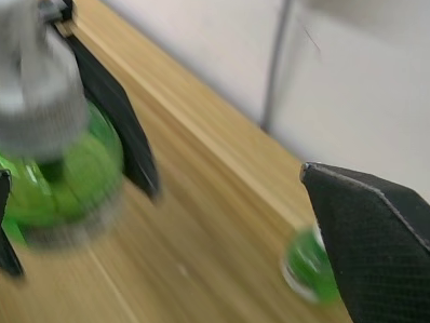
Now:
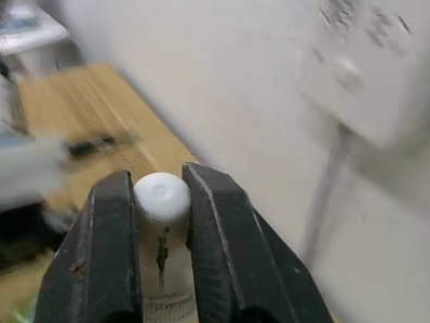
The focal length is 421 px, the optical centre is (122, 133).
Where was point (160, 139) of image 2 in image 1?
[110, 25]
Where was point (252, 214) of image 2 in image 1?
on the gripper
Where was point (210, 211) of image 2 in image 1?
on the gripper
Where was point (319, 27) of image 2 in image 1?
out of view
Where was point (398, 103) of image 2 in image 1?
out of view
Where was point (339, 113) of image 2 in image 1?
out of view
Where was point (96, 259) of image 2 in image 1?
on the gripper
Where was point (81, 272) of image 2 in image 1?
on the gripper
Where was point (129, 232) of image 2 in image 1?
on the gripper
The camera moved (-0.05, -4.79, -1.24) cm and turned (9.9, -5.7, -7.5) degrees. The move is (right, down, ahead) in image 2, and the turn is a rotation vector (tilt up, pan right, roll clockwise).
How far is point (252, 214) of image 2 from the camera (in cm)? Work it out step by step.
Match in image 1: it moves with the camera, so can't triangulate
Estimated depth: about 7.5 cm
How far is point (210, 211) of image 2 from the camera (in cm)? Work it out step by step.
Match in image 1: it moves with the camera, so can't triangulate
Estimated depth: about 7.8 cm
